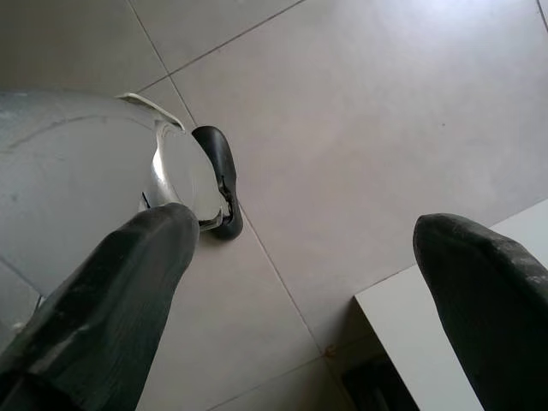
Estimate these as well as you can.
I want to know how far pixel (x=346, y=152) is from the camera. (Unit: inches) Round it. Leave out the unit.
24
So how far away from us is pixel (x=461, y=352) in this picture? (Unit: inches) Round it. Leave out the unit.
3
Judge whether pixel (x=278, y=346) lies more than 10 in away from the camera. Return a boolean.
True
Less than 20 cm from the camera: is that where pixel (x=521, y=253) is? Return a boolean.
True
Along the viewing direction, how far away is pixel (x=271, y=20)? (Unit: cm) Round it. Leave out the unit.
56
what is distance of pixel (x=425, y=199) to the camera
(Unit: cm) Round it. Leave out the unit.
61
